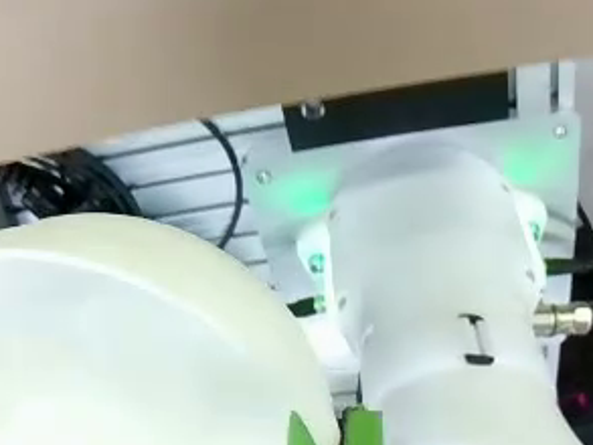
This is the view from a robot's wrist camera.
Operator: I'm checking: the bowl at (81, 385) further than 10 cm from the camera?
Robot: Yes
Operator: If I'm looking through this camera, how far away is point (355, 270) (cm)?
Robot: 47.6 cm
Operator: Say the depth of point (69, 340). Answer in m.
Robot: 0.161 m
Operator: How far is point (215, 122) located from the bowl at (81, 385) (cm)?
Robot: 34.9 cm
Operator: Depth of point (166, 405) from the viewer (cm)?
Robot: 16.4 cm
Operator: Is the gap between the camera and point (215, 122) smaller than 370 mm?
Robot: No
